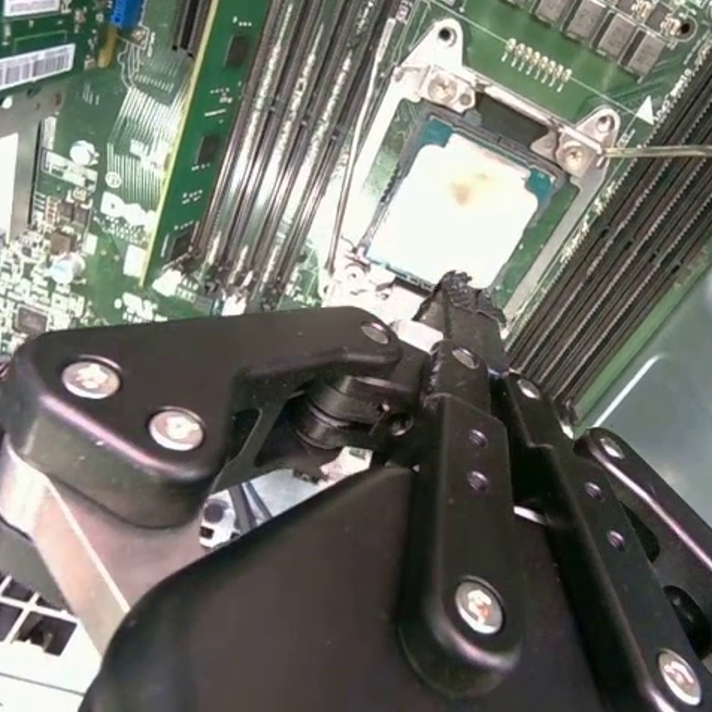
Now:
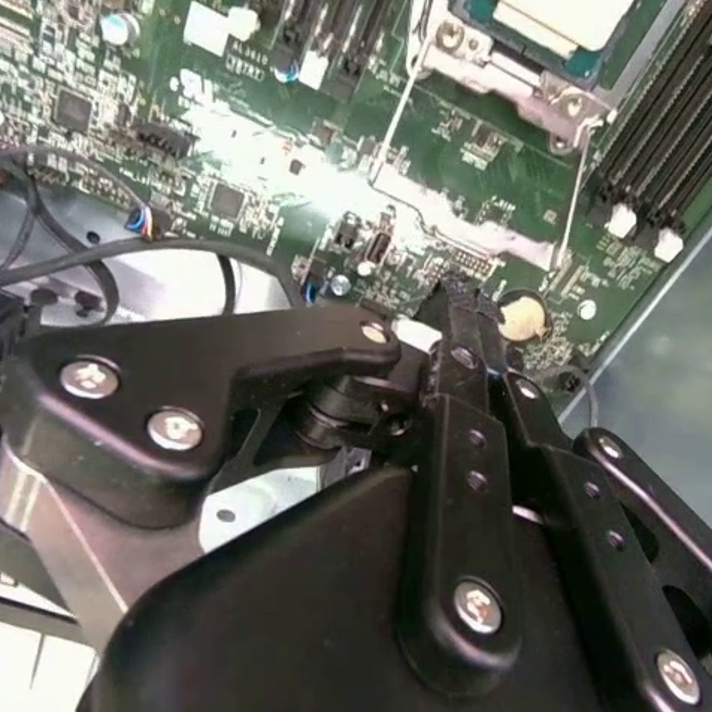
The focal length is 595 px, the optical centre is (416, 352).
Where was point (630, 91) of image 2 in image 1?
[520, 310]
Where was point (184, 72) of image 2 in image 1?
[126, 295]
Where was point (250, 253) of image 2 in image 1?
hidden
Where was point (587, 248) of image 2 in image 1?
hidden
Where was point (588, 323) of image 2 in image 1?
hidden
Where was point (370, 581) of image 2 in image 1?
on the gripper
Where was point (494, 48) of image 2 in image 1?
[395, 283]
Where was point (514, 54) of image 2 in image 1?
[412, 287]
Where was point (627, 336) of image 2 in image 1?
hidden
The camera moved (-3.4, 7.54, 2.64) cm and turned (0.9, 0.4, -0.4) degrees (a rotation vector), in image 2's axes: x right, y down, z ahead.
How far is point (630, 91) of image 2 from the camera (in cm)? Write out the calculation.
Match in image 1: (520, 310)
Lens distortion: small
With the camera's turn undone = (520, 310) rotated by (-0.9, -0.4, 0.4) degrees = (516, 320)
Shift in y = 320 - 91 = 229 px
Pixels from centre = 320 - 352 = -32 px
Depth = (focal length * move down - pixels from centre * move ahead) / shift = (595 * 7.54 - (-32) * 2.64) / 229 = (4486.3 - (-84.48)) / 229 = 4570.78 / 229 = 20.0 cm
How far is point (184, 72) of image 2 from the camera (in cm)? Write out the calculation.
Match in image 1: (126, 295)
Lens distortion: small
With the camera's turn undone = (126, 295) rotated by (-0.9, -0.4, 0.4) degrees = (122, 302)
Shift in y = 302 - 72 = 230 px
Pixels from centre = 302 - 352 = -50 px
Depth = (focal length * move down - pixels from centre * move ahead) / shift = (595 * 7.54 - (-50) * 2.64) / 230 = (4486.3 - (-132)) / 230 = 4618.3 / 230 = 20.1 cm
